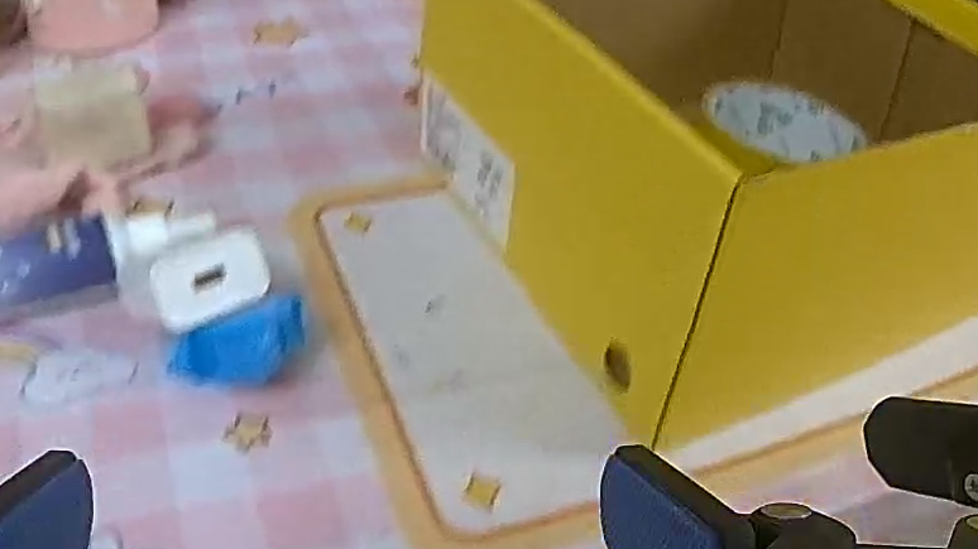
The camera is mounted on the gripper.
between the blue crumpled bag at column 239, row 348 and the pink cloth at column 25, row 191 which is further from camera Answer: pink cloth
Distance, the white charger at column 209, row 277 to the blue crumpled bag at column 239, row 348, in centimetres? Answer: 2.8
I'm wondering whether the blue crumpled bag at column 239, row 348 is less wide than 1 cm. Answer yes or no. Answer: no
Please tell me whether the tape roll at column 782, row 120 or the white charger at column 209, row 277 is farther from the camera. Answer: tape roll
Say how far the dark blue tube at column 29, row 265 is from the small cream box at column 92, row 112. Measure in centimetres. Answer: 9.8
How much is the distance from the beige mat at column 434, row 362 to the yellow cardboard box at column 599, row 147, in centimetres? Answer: 10.5
